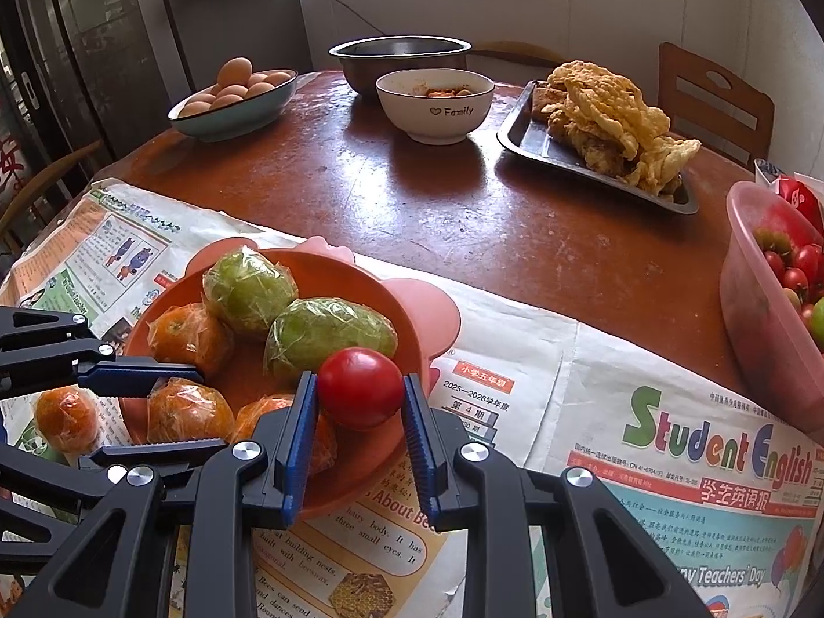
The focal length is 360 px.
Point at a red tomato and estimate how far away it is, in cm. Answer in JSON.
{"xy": [360, 387], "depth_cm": 10.9}
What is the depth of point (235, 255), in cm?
17.2
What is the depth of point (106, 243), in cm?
28.5
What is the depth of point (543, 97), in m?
0.339
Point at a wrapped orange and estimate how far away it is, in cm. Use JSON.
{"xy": [187, 416], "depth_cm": 12.1}
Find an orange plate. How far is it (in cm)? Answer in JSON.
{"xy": [421, 315], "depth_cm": 15.7}
